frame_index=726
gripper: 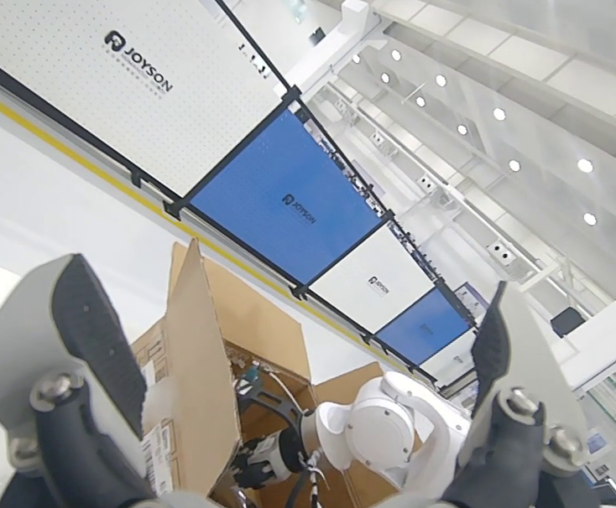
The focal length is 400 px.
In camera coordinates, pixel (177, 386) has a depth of 39cm.
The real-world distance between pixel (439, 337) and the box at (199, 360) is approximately 548cm.
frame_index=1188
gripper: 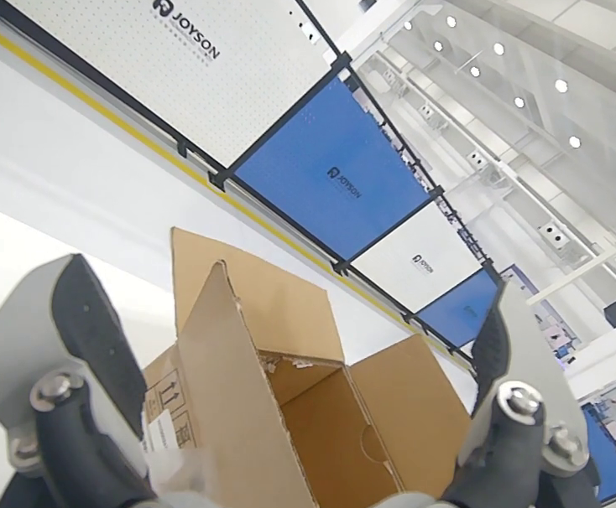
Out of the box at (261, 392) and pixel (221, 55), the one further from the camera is pixel (221, 55).
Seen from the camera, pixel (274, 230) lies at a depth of 317cm.
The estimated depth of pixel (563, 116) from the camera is 741cm.
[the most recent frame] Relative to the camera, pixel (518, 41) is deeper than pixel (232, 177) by 435cm.
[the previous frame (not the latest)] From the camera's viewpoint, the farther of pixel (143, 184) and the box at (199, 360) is pixel (143, 184).
